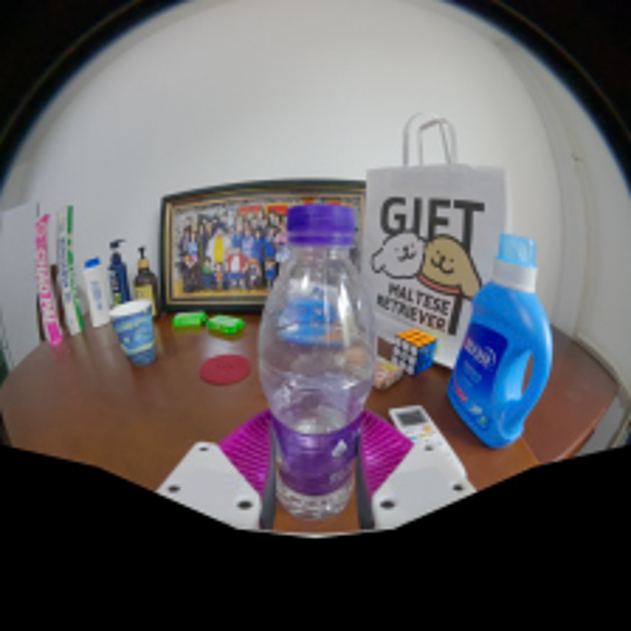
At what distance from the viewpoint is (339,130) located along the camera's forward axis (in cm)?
58.0

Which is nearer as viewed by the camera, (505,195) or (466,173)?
(505,195)

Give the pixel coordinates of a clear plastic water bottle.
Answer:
(314, 353)

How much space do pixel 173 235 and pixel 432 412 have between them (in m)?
0.730

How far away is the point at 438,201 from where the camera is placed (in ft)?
1.101

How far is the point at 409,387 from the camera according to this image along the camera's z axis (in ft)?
1.132

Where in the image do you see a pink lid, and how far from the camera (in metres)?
(223, 367), 0.387 metres

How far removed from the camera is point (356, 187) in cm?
55.7

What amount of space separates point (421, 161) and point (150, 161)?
81.5 centimetres

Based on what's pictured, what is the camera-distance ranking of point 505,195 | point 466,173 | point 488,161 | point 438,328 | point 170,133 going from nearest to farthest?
point 505,195
point 466,173
point 438,328
point 170,133
point 488,161

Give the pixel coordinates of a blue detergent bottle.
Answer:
(500, 356)

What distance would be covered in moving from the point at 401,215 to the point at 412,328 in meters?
0.207

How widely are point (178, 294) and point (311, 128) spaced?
62.2 cm

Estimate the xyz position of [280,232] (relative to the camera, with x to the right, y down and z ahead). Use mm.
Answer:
(-93, -207, 596)

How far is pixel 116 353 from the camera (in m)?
0.391

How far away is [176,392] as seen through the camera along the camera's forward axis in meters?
0.312

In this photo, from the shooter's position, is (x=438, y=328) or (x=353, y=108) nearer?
(x=438, y=328)

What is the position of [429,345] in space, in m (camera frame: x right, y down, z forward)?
(0.179, 0.049, 0.362)

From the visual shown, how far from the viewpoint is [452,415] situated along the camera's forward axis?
0.279m

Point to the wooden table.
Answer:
[114,423]

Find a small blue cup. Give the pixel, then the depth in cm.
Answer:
(133, 330), 33.1 cm

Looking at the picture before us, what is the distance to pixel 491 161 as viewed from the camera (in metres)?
0.613
